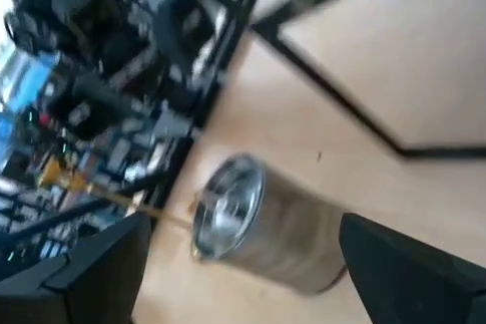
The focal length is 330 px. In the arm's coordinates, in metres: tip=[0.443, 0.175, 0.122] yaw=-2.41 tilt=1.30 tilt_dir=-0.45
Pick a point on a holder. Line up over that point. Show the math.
Holder: pixel (265, 228)
Spot straight below the gripper: (449, 309)
Error right in the image ≈ -0.048 m
Error up in the image ≈ 0.044 m
Image right, in the arm's axes = (cos(yaw), sin(yaw)) = (cos(-2.41), sin(-2.41)) = (-0.744, -0.668)
Image up, in the arm's axes = (-sin(yaw), cos(yaw)) = (0.668, -0.744)
Move = error right × image right + error up × image up = -0.048 × (-0.744, -0.668) + 0.044 × (0.668, -0.744) = (0.065, -0.001) m
Target = tip + move = (0.443, 0.175) + (0.065, -0.001) = (0.508, 0.174) m
Length of the move = √(0.065² + (-0.001)²) = 0.065 m
Lined up before moving (within 0.02 m)? 0.065 ≥ 0.02, so no
